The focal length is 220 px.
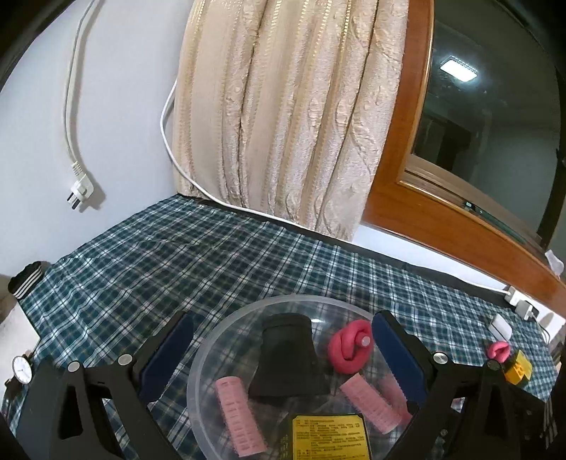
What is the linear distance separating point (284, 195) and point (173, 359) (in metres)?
0.38

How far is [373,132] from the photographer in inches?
12.19

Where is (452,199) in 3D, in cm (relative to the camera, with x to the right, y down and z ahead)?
(39.6, -11.7, 39.4)

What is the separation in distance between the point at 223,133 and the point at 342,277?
0.34m

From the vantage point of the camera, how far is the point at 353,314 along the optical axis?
241mm

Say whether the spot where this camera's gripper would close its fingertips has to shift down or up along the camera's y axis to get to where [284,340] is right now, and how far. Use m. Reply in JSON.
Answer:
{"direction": "down", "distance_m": 0.045}

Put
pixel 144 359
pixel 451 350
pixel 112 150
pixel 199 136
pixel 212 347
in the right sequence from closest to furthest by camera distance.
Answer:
pixel 144 359 < pixel 212 347 < pixel 451 350 < pixel 112 150 < pixel 199 136

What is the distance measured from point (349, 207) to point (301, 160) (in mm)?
132

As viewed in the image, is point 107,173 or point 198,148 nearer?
point 107,173

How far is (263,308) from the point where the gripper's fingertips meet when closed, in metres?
0.10

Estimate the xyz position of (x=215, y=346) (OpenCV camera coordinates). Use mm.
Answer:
(-64, 91, 181)

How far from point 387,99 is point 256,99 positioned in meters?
0.22

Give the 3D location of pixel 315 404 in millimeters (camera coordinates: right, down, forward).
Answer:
(29, 146, 166)

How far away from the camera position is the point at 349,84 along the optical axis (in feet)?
0.91

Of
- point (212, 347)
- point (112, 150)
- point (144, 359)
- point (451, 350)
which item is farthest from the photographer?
point (112, 150)

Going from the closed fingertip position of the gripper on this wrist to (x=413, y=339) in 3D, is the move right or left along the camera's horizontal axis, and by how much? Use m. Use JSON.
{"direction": "right", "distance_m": 0.056}

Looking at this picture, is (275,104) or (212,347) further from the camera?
(275,104)

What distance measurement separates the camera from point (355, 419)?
0.422 ft

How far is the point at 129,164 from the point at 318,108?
36.7 cm

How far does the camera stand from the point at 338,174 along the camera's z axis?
1.227 feet

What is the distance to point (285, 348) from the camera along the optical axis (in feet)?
0.57

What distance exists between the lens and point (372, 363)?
0.21 metres

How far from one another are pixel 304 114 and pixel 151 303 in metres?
0.36

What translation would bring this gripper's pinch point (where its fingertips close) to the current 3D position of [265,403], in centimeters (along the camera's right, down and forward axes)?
(-1.7, 10.5, 3.0)

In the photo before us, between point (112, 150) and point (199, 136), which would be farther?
point (199, 136)

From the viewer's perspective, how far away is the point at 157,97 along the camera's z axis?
12.00 inches

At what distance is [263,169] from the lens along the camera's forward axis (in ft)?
1.31
